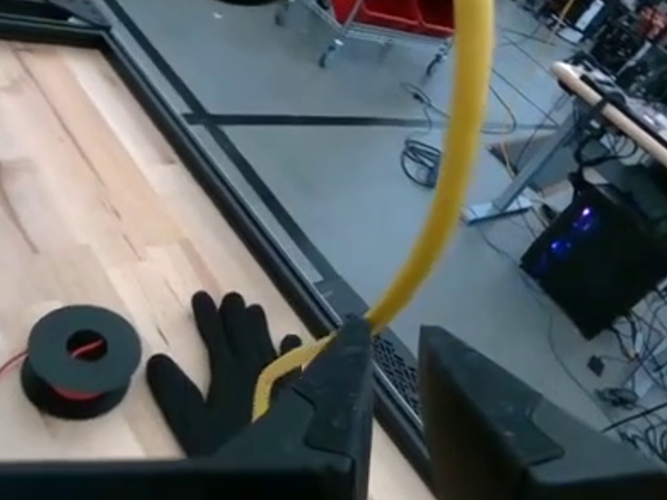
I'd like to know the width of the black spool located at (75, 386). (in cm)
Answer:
6.2 cm.
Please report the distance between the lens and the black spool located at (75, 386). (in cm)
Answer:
32.9 cm.
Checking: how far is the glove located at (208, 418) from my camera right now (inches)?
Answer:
14.9 in.
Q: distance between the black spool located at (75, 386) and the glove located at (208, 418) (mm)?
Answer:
90 mm.
